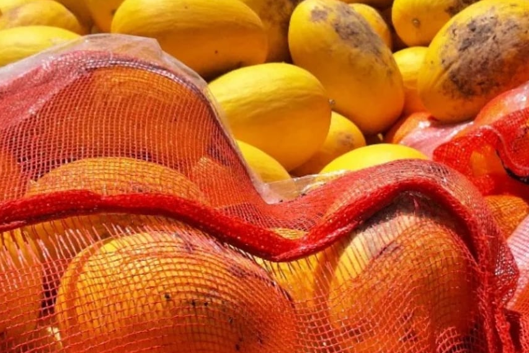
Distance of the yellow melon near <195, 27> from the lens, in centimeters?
157.7 centimeters.
